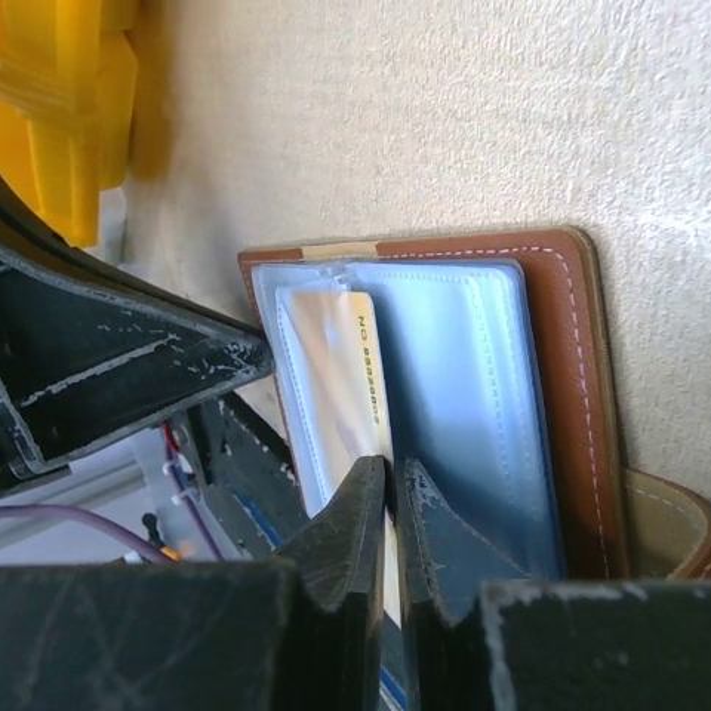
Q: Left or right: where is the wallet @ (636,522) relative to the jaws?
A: Right.
